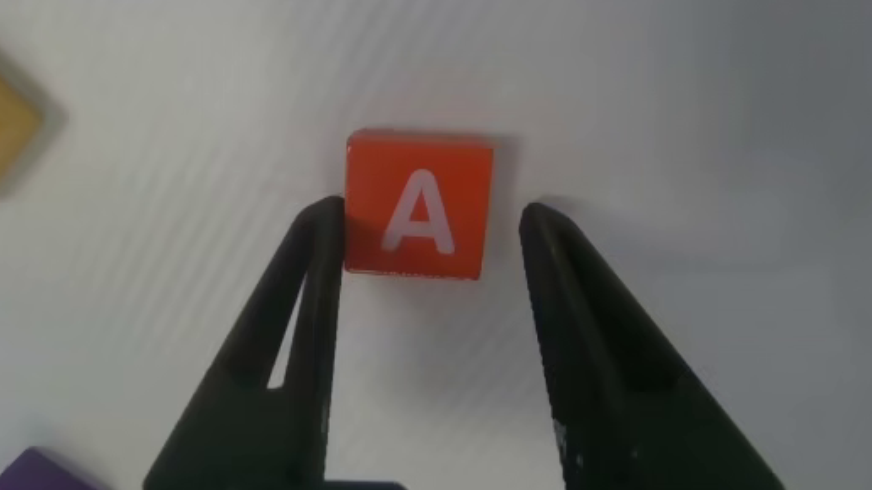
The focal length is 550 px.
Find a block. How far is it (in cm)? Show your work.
Position in the image: (421, 201)
Endpoints: (345, 199), (487, 208)
Span in the image = √((487 - 345)² + (208 - 199)²) = 142 px
Physical span ≈ 3.0 cm
Distance = focal length × physical span / span in the image = 550 × 3.0 / 142 = 11.6 cm
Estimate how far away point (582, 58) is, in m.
0.119
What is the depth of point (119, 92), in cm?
12.7
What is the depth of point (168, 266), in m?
0.140
